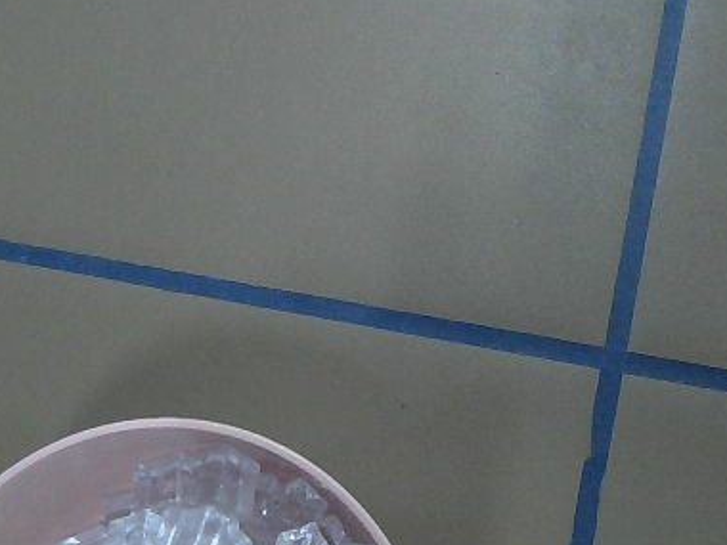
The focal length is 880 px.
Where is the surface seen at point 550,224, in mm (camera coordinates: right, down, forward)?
(87, -22, 408)

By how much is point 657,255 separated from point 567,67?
10.0cm

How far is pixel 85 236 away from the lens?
1.474ft

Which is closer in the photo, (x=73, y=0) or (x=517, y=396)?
(x=517, y=396)

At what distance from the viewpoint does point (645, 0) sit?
42.1 centimetres

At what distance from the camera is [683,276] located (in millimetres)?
393

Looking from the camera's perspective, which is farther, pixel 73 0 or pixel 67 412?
pixel 73 0

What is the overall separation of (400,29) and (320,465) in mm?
215

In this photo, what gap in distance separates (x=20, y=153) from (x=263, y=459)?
0.741ft

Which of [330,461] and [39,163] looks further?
[39,163]

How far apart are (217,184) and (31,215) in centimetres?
9.6

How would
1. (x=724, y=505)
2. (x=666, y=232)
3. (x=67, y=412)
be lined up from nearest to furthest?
1. (x=724, y=505)
2. (x=666, y=232)
3. (x=67, y=412)

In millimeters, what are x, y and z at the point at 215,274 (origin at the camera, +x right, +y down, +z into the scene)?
(-71, 1, 433)

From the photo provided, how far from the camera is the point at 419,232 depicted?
0.42 m

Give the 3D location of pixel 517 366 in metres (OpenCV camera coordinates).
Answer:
(0.070, 0.043, 0.399)

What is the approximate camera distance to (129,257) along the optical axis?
44.3 centimetres

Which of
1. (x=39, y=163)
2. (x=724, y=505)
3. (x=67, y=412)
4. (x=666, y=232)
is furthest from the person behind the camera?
(x=39, y=163)

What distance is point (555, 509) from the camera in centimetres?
38.3

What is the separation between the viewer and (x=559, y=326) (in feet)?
1.31

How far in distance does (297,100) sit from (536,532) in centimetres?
23.5

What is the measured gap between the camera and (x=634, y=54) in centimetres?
41.7

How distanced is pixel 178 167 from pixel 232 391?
4.53 inches

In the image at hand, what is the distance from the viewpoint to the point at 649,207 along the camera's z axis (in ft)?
1.32
